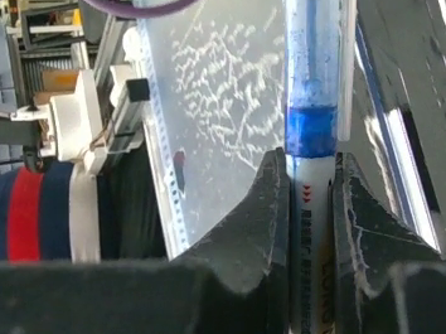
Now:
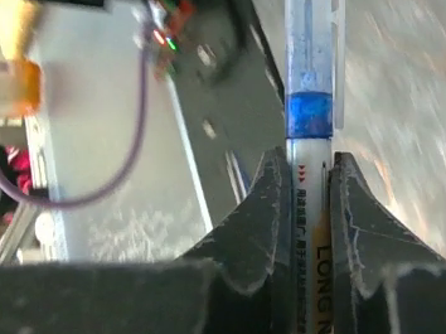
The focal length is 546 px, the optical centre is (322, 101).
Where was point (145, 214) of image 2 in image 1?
[226, 27]
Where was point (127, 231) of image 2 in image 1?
[208, 44]
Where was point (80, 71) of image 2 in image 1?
out of view
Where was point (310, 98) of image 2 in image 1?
moved
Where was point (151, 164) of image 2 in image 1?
out of view
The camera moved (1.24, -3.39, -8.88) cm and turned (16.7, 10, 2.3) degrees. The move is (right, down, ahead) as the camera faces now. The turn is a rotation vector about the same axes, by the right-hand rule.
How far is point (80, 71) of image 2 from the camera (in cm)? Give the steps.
Match in image 1: out of view, so can't triangulate
Depth by eye ≈ 65.2 cm
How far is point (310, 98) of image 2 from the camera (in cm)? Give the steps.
Match in image 1: it moved, so can't triangulate
Depth by eye ≈ 12.9 cm
